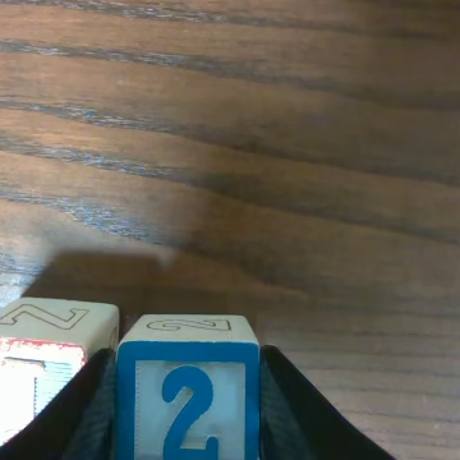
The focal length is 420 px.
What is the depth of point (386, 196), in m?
0.108
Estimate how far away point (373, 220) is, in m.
0.109
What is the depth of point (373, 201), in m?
0.108
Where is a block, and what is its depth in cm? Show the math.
Pixel: (187, 353)
Opposite edges: (118, 387), (258, 387)
Size in pixels = 258 − 118 = 140 px
Physical size ≈ 2.8 cm
Depth = focal length × physical size ÷ size in pixels = 420 × 2.8 ÷ 140 = 8.4 cm
